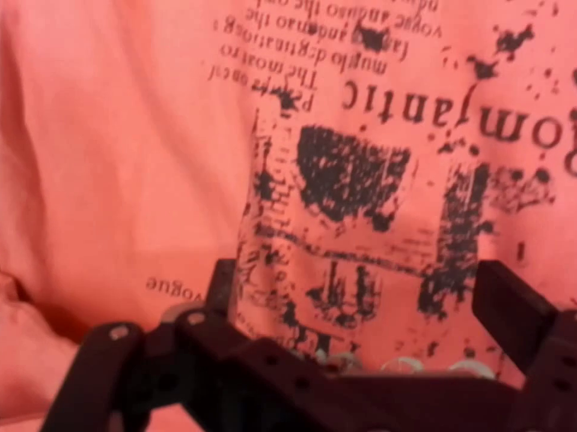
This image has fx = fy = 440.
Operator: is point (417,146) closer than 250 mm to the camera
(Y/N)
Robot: Y
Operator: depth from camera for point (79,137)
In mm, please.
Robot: It's roughly 212 mm from the lens.
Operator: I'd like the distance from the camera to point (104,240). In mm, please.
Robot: The depth is 214 mm.
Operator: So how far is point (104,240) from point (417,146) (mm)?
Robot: Looks like 152 mm.
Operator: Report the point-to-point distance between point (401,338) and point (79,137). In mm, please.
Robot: I get 178 mm.
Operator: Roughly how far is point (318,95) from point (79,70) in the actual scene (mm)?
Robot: Roughly 115 mm in a straight line.
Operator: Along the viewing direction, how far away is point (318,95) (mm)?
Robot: 184 mm from the camera.
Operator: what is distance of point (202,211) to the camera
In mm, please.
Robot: The depth is 202 mm.
